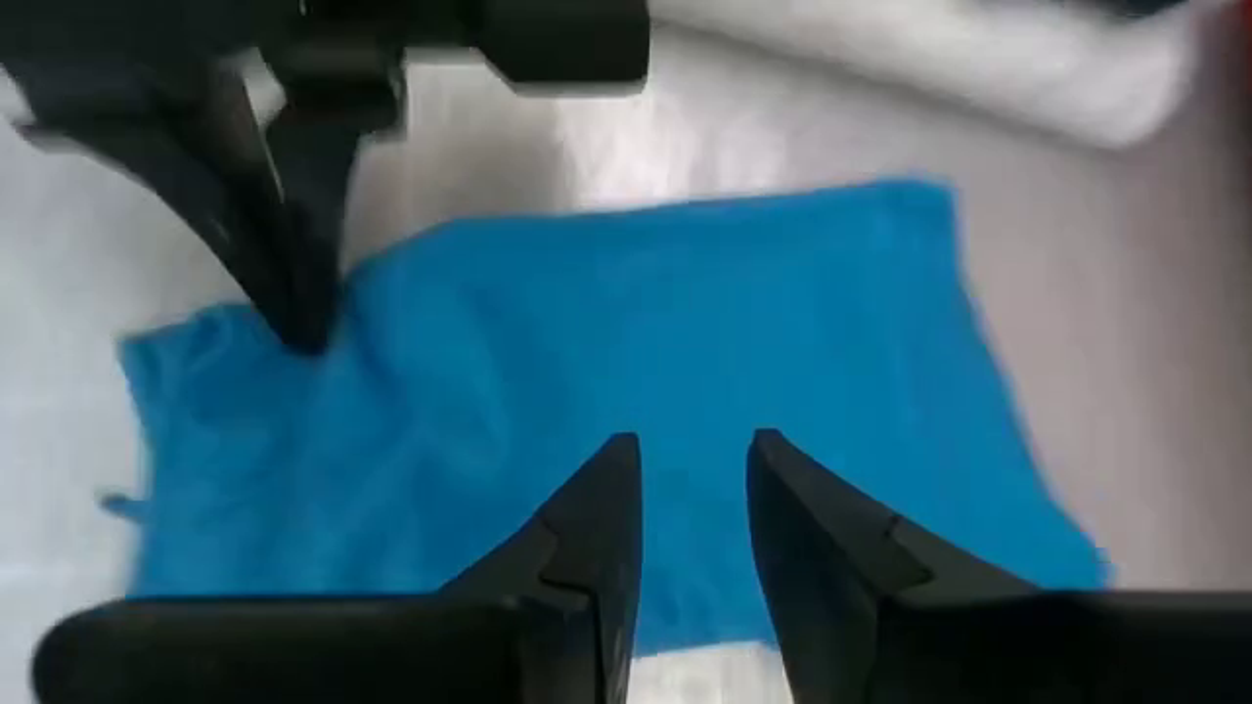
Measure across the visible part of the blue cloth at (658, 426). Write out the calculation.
True span ≈ 28.7 cm
Edges: (152, 473), (1005, 395)
Apparent span = √((1005 − 152)² + (473 − 395)²) = 857 px
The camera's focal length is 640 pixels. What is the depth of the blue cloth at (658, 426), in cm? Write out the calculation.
Distance from the camera = focal length × true span ÷ apparent span = 640 × 28.7 ÷ 857 = 21.4 cm
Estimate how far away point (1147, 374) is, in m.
0.25
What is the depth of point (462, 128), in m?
0.22
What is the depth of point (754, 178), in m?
0.24
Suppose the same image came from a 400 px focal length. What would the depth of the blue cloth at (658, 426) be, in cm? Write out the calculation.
Distance from the camera = focal length × true span ÷ apparent span = 400 × 28.7 ÷ 857 = 13.4 cm
